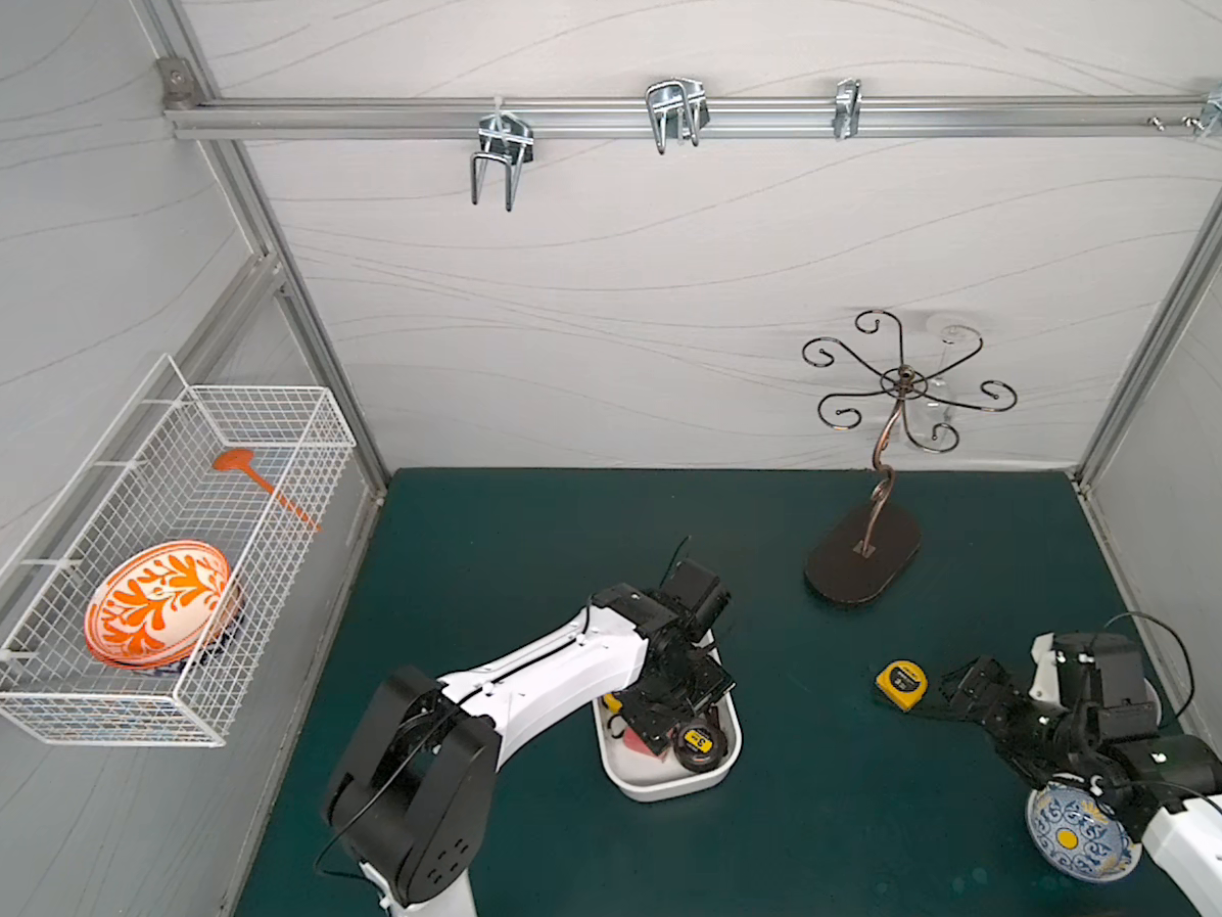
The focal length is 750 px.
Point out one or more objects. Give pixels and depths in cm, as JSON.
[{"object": "large yellow tape measure", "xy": [901, 681], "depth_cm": 96.9}, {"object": "metal double hook", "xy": [505, 135], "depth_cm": 79.6}, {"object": "aluminium top rail", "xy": [485, 123], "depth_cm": 79.7}, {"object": "white wire basket", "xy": [137, 606], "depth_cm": 64.0}, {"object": "orange spatula", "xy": [230, 458], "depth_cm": 79.8}, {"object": "black metal jewelry stand", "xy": [863, 558], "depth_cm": 111.0}]
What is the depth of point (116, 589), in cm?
62.7
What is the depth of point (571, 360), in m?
1.09
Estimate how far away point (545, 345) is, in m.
1.07
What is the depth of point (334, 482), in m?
0.78
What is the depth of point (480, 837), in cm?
49.8
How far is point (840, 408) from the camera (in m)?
0.85
